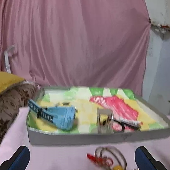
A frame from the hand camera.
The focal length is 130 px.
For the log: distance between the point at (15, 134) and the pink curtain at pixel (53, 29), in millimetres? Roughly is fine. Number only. 1195
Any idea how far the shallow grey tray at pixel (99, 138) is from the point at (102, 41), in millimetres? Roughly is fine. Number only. 1184
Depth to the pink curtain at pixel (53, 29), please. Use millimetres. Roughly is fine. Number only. 1186
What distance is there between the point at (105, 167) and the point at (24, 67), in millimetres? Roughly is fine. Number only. 1353
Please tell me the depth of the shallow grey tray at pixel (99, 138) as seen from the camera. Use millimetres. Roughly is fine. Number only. 210
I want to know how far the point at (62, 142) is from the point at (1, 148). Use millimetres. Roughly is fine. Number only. 116
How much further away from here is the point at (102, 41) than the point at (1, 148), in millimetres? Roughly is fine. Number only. 1079
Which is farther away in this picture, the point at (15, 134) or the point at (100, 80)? point at (100, 80)
